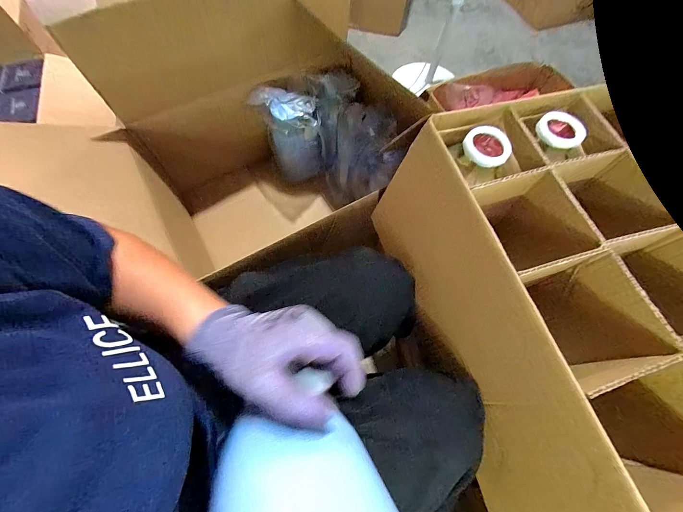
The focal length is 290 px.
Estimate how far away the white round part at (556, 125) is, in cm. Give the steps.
Opposite edges: (535, 130), (587, 130)
Physical size: about 7.1 cm
Size in the image = 587 - 535 = 52 px
Depth = focal length * physical size / size in the image = 290 * 7.1 / 52 = 39.6 cm
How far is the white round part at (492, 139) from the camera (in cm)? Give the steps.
Opposite edges: (462, 146), (511, 146)
Physical size: about 6.4 cm
Size in the image = 511 - 462 = 49 px
Depth = focal length * physical size / size in the image = 290 * 6.4 / 49 = 37.9 cm
